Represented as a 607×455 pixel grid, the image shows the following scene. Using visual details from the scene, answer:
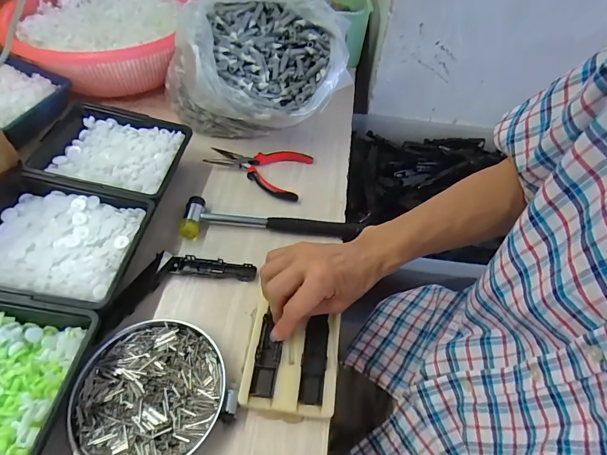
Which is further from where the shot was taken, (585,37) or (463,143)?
(463,143)

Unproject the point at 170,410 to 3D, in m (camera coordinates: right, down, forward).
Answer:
(-0.120, 0.166, 0.331)

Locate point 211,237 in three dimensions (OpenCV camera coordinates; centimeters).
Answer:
(-12.0, 1.4, 47.5)

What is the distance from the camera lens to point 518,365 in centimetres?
33.9

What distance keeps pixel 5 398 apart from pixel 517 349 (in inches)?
18.25

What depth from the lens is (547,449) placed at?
11.18 inches

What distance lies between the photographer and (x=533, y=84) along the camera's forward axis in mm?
671

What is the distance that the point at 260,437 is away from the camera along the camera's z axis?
338 mm

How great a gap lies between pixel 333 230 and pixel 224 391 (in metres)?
0.23

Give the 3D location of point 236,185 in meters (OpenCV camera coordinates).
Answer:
(-0.099, -0.062, 0.538)

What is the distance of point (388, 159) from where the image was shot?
76.0cm

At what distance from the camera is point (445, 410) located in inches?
15.44

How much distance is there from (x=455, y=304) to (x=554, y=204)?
0.711 ft

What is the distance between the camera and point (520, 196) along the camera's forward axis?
393 mm

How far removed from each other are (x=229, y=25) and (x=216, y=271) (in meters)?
0.39

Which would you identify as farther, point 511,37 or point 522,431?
point 511,37

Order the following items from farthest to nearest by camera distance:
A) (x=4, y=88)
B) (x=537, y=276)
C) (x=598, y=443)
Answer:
(x=4, y=88) → (x=537, y=276) → (x=598, y=443)

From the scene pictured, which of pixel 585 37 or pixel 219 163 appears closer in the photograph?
pixel 219 163

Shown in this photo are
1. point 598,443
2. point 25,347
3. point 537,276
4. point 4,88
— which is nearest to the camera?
point 598,443

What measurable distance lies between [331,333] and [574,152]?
261mm

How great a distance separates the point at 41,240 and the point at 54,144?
146 millimetres

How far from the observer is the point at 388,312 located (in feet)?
1.74

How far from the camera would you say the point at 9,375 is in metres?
0.32
